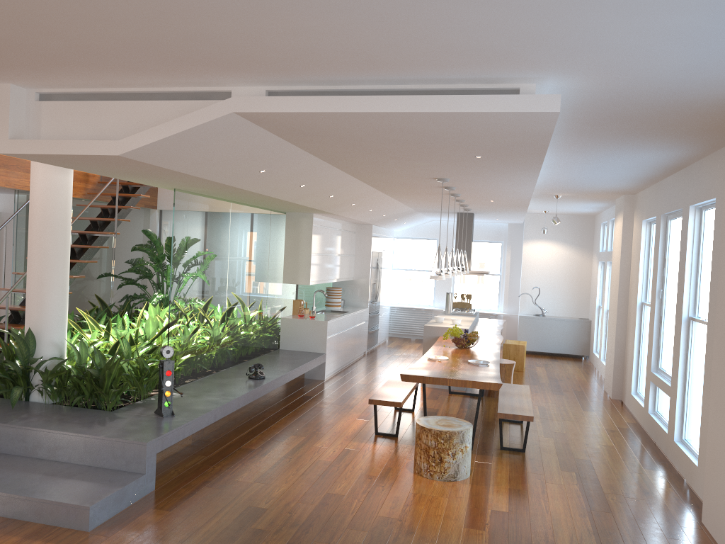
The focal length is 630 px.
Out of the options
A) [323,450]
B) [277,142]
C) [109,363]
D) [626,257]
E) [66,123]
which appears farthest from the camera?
[626,257]

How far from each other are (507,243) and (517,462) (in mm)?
7855

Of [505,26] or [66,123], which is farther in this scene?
[66,123]

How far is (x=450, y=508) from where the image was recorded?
4399 mm

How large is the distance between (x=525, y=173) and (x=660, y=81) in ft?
7.47

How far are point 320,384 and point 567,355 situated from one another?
587 cm

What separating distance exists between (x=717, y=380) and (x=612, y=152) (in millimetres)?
2027

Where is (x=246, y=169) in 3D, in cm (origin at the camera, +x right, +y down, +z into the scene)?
(-92, -80, 493)

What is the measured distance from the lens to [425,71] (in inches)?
128

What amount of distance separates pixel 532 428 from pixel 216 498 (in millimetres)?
3607

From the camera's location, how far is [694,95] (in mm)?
3430

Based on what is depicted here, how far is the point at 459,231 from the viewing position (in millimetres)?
10524

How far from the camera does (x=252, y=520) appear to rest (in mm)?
4048

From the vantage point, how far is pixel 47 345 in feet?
17.4

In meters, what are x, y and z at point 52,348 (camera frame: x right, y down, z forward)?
(-2.63, 0.65, 5.33)

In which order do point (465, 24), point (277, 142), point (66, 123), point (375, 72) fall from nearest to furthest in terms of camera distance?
point (465, 24) < point (375, 72) < point (66, 123) < point (277, 142)

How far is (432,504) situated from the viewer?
446 centimetres

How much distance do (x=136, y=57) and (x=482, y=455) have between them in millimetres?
4292

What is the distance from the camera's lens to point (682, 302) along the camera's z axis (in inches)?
223

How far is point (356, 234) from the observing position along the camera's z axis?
11.0 metres

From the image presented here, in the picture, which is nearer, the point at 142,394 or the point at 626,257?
the point at 142,394

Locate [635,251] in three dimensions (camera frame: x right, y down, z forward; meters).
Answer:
(3.46, -0.26, 7.96)

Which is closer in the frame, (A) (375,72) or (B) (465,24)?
(B) (465,24)
